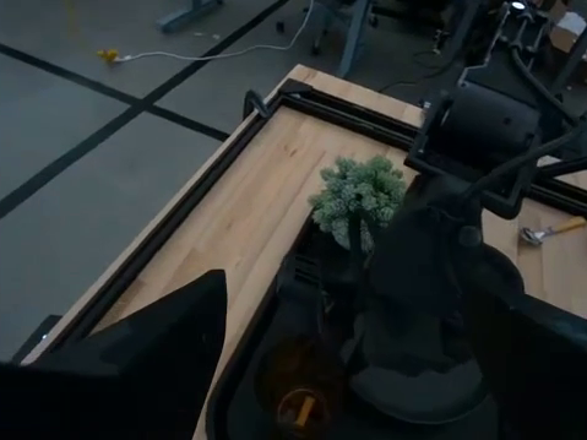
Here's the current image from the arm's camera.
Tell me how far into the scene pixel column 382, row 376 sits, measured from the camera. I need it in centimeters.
48.6 centimeters
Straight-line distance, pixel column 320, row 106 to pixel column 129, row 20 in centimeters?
251.1 centimeters
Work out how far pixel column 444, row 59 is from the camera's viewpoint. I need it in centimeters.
297.7 centimeters
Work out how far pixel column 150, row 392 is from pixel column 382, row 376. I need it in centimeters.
47.2 centimeters
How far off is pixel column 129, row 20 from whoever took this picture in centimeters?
277.7 centimeters
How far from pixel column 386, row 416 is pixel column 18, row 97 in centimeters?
239.3 centimeters
